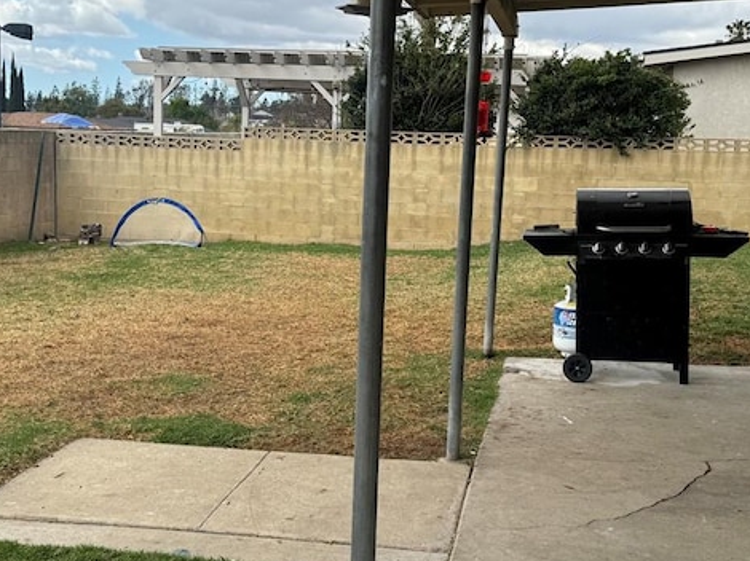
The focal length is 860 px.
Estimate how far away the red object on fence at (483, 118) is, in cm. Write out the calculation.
Opposite edges: (483, 99), (484, 138)
True size ≈ 24.2 cm
Apparent size = √((484 - 483)² + (138 - 99)²) = 39 px
Depth = focal length · true size / apparent size = 860 · 24.2 / 39 = 533.6 cm
